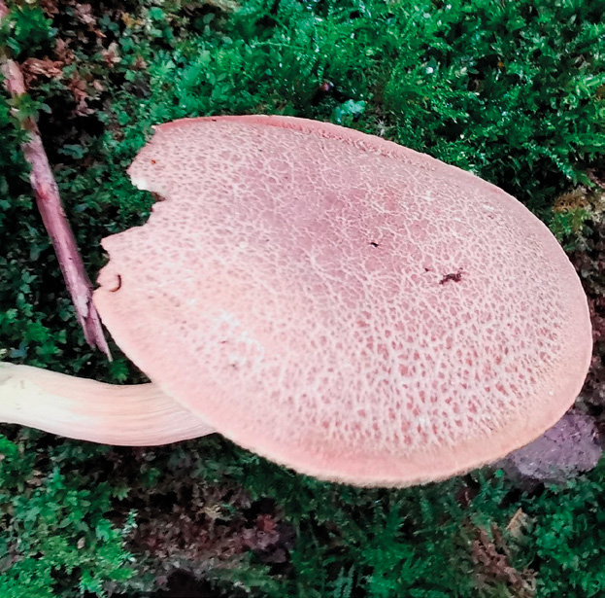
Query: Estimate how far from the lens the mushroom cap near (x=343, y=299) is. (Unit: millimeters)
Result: The depth is 114 mm.
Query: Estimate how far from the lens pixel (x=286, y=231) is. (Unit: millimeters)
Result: The depth is 119 mm.
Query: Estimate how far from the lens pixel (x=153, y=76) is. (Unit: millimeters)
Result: The depth is 153 mm.
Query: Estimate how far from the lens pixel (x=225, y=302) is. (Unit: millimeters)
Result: The depth is 110 mm.
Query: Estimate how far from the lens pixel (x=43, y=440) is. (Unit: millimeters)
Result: The depth is 144 mm.
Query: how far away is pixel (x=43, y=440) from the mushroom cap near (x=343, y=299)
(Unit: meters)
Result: approx 0.065 m
